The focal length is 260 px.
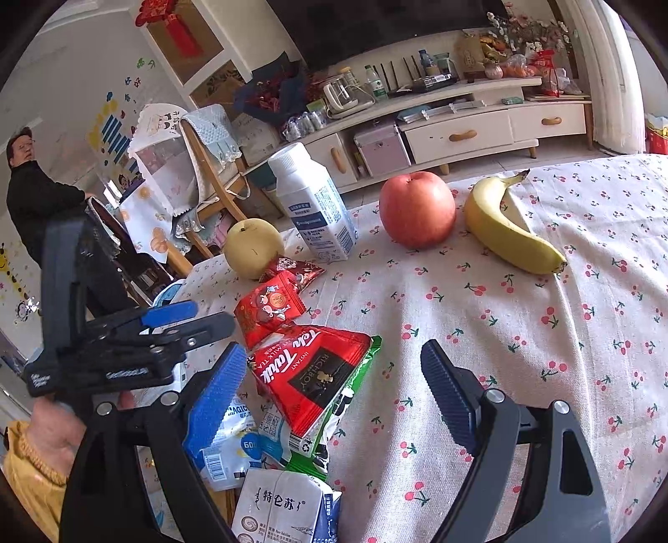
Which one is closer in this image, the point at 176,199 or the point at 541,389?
the point at 541,389

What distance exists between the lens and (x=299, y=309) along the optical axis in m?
0.258

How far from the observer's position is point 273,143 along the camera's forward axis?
1321 millimetres

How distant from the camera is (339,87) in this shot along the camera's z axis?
3.346 feet

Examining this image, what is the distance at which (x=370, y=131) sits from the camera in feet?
3.519

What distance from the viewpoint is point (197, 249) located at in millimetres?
1582

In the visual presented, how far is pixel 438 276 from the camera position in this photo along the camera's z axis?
0.702 feet

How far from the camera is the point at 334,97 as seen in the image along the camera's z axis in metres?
1.018

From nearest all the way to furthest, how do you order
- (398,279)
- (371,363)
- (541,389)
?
(541,389), (371,363), (398,279)

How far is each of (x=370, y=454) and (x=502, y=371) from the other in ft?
0.329

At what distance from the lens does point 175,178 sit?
116.3 centimetres

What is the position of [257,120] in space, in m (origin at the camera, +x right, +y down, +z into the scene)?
(-0.458, -0.909, 1.255)

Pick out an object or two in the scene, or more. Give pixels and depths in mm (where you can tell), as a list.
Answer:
- milk-tea bag (317,368): 172 mm
- white carton (284,510)
- person (29,188)
- green-white packet (337,416): 151 mm
- wooden chair (209,167): 1119 mm

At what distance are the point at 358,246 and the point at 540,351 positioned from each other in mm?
222

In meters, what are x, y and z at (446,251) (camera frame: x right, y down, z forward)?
(0.105, -0.024, 0.228)

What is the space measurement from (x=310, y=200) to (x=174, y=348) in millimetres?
178

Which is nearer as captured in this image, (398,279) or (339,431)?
(339,431)

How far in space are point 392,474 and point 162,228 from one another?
1.495 metres
